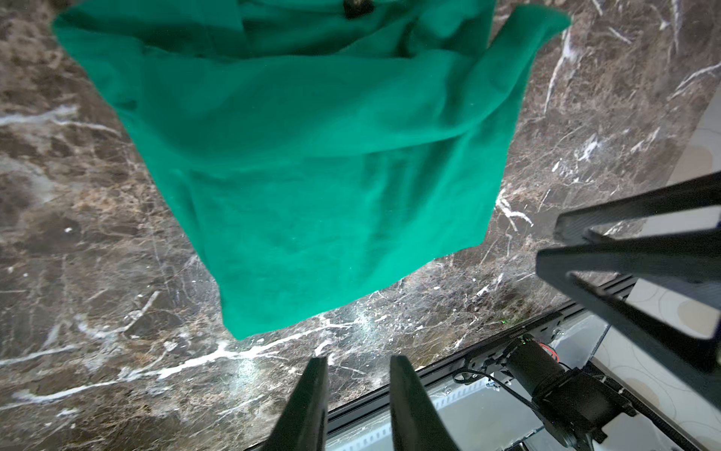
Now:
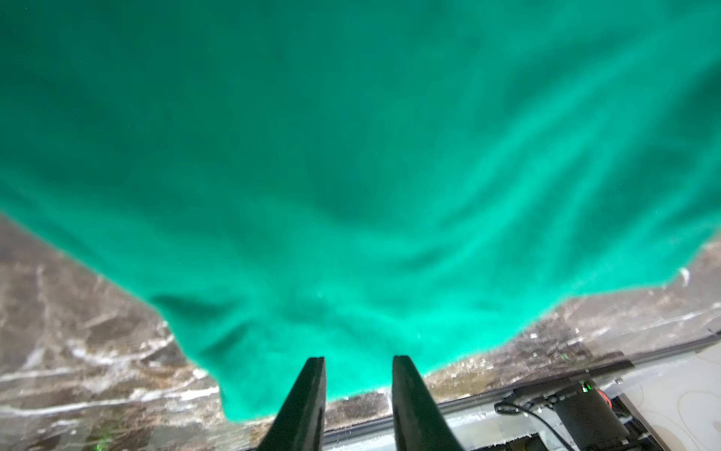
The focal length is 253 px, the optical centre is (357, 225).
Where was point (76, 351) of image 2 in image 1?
[80, 325]
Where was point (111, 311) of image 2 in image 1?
[104, 287]
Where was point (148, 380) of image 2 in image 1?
[131, 355]
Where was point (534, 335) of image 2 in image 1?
[436, 286]
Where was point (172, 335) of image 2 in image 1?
[145, 305]
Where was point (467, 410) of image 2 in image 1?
[432, 388]
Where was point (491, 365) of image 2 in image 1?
[419, 324]
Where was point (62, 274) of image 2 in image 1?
[76, 259]
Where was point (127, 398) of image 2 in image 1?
[116, 378]
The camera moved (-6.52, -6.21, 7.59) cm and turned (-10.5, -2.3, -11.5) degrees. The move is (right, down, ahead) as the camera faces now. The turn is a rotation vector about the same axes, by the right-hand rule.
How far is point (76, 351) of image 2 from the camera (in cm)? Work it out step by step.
Same point in image 1: (80, 325)
Lens distortion: small, but non-square pixels can throw off triangulation
Estimated depth ≈ 11.7 cm
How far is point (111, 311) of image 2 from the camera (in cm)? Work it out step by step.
Same point in image 1: (104, 287)
Lens distortion: small
Corrected for the turn = (104, 287) rotated by (10.5, 2.3, 11.5) degrees = (123, 191)
Parallax in y = 191 - 311 = -120 px
Pixels from centre = 191 - 225 = -34 px
Depth = (focal length · move down - pixels from centre · move ahead) / parallax = (253 · (-6.21) - (-34) · 7.59) / (-120) = (-1571.13 - (-258.06)) / (-120) = -1313.07 / (-120) = 10.9 cm
